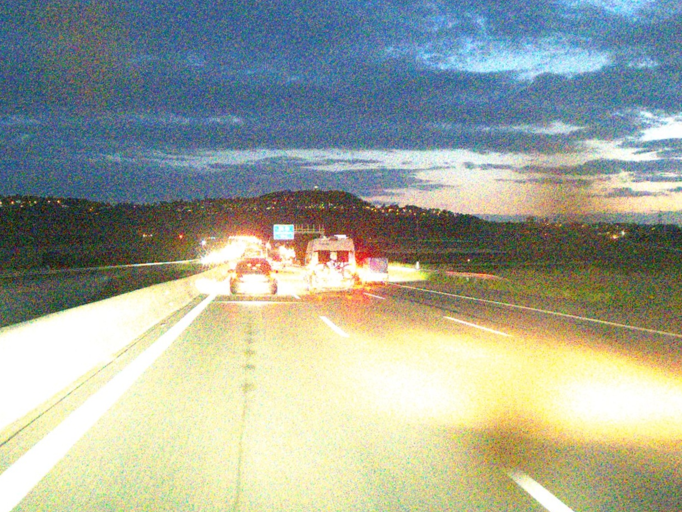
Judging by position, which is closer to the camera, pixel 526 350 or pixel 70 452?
pixel 70 452

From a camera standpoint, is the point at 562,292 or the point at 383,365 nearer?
the point at 383,365

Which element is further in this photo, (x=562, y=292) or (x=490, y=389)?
(x=562, y=292)

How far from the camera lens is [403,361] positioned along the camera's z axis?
45.6 feet

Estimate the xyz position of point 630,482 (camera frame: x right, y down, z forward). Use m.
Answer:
(2.03, 1.52, 6.55)

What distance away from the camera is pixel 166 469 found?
6528mm

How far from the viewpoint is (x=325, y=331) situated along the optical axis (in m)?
19.6

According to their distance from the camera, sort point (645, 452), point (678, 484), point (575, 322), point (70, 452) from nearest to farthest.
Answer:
point (678, 484) → point (70, 452) → point (645, 452) → point (575, 322)

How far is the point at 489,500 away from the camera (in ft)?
19.8

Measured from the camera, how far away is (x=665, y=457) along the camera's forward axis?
739 centimetres

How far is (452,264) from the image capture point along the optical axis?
6650 cm

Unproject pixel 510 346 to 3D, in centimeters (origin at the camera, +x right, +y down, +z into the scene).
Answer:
(304, 156, 1657)

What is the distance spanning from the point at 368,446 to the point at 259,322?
14419 millimetres

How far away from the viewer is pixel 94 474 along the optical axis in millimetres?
6320

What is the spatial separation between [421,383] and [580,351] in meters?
5.33

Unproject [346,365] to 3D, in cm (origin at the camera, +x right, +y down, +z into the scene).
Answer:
(8, 153, 1331)

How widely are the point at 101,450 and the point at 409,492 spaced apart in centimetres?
255

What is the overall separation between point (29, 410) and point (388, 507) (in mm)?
4392

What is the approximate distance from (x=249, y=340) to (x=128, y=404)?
7.73m

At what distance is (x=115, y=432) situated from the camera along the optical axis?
7.85 m

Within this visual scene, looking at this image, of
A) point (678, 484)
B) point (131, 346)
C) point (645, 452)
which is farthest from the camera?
point (131, 346)

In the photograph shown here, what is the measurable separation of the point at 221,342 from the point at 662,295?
65.1ft

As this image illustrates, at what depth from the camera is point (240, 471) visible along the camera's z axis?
6522 mm
